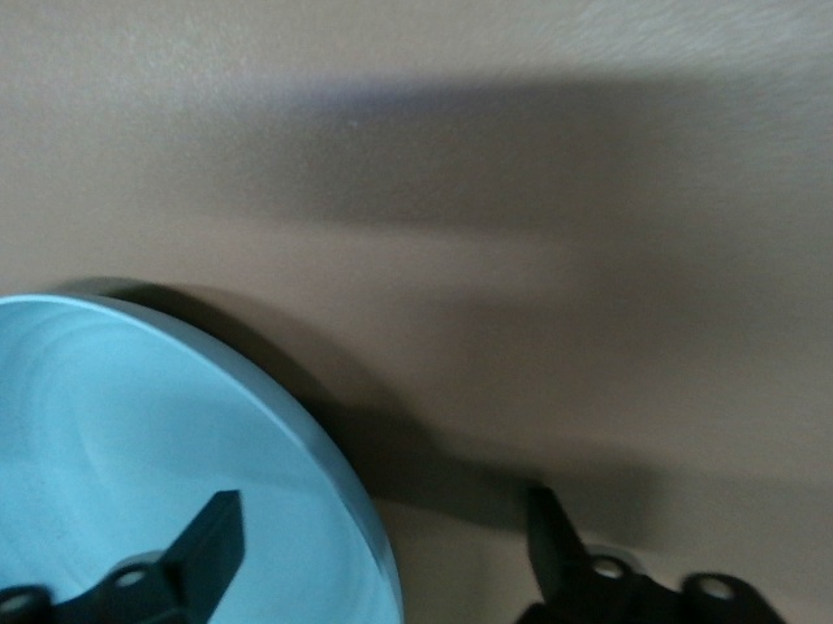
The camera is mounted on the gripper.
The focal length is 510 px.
How far is the fingertip position from the light blue plate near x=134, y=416?
A: 1 inch
B: 2 inches
C: 7 inches
D: 4 inches
D
